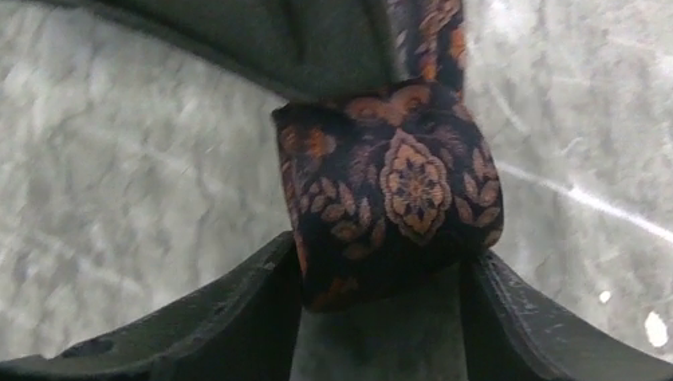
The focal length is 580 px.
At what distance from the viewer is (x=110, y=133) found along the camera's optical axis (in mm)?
175

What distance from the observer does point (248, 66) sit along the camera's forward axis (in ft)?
0.460

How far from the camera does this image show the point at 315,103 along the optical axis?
5.47 inches

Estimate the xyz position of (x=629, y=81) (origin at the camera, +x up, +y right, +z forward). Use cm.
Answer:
(3.3, 8.8, 16.4)

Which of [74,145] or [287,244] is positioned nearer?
[287,244]

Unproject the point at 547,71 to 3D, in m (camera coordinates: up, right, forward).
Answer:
(0.036, 0.064, 0.167)

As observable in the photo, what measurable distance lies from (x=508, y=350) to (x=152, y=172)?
0.120 m

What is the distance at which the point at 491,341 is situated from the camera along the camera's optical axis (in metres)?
0.097

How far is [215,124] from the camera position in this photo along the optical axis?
172 mm

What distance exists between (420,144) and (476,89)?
0.051 meters

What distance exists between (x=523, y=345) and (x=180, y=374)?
4.5 centimetres

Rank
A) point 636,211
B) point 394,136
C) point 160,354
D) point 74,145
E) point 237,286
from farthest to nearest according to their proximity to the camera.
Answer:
point 74,145 → point 636,211 → point 394,136 → point 237,286 → point 160,354

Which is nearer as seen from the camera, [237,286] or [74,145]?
[237,286]

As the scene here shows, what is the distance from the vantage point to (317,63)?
0.139 meters

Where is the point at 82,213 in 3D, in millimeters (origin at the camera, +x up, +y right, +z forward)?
(-6, -69, 168)

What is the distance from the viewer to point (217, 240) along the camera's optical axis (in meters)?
0.162

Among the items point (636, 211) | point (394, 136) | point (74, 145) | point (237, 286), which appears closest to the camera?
point (237, 286)

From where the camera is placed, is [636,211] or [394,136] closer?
[394,136]

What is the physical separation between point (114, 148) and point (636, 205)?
5.85 inches

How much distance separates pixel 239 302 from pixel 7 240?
100mm

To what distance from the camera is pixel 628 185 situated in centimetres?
15.4

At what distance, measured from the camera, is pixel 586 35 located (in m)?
0.169
